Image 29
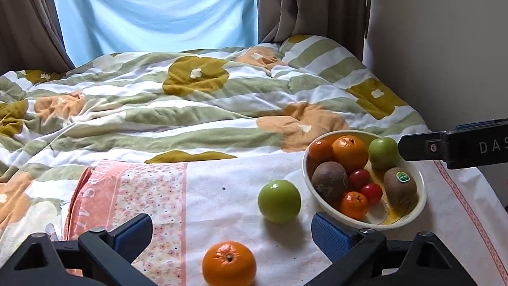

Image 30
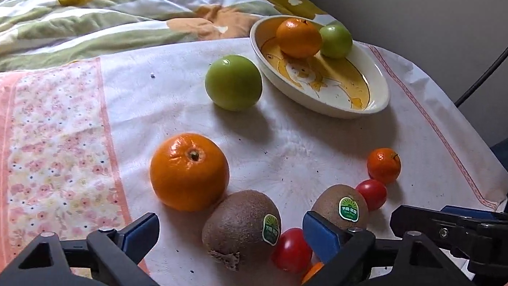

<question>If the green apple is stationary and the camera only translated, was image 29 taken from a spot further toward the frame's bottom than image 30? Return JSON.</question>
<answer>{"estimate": "no"}</answer>
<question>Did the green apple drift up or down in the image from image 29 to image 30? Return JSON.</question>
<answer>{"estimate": "up"}</answer>
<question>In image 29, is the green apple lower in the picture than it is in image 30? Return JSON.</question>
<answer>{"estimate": "yes"}</answer>
